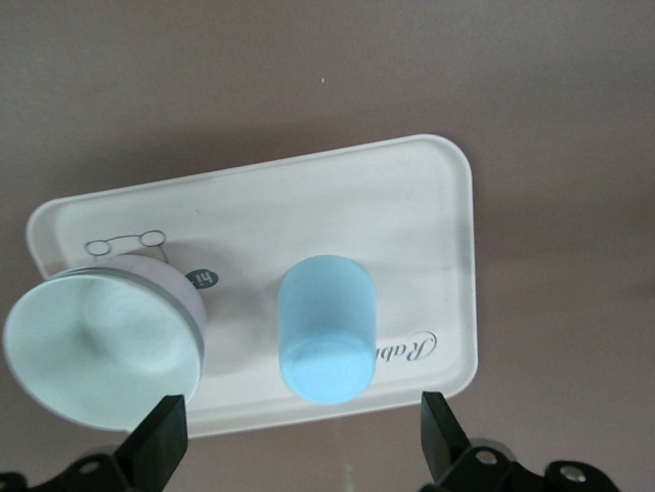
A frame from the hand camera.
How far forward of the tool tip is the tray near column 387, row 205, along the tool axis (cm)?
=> Approx. 12.2 cm.
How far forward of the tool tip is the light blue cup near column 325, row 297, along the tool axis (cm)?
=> Approx. 8.4 cm.
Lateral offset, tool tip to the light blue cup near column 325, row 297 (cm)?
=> 0.7 cm right.
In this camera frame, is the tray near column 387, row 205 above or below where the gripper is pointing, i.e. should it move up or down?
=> Up.
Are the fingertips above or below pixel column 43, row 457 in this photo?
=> Above.
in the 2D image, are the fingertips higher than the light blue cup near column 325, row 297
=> No.
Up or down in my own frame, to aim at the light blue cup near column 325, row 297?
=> Up.
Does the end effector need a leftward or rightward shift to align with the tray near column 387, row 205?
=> Right.
